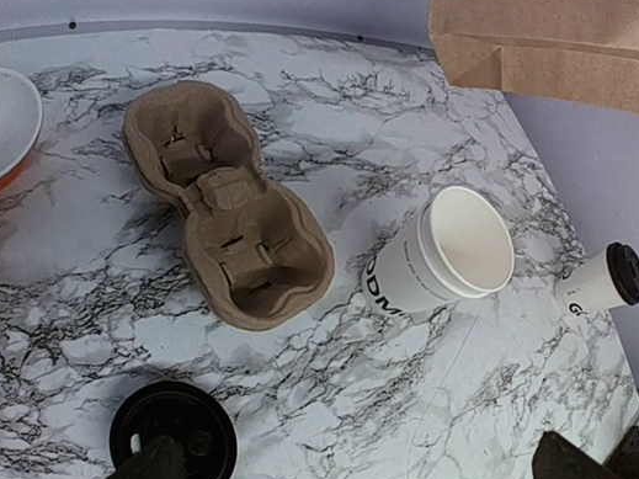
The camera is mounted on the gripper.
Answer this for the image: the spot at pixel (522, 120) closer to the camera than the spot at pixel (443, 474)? No
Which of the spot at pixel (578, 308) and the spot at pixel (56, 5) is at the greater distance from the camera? spot at pixel (578, 308)
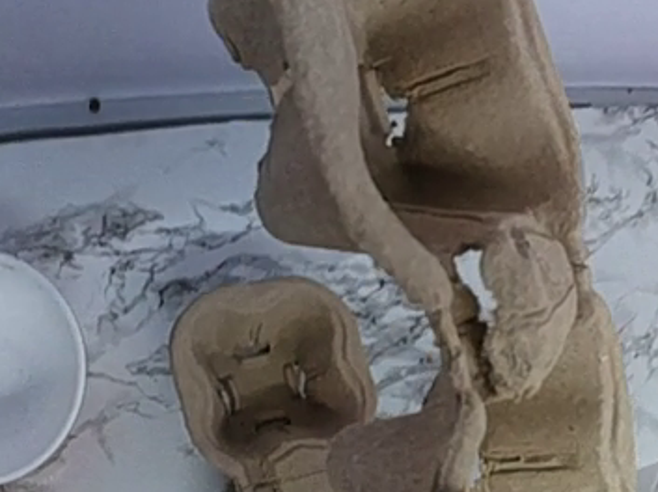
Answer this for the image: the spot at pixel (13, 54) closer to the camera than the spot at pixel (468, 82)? No
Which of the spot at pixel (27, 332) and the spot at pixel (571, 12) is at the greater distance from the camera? spot at pixel (571, 12)
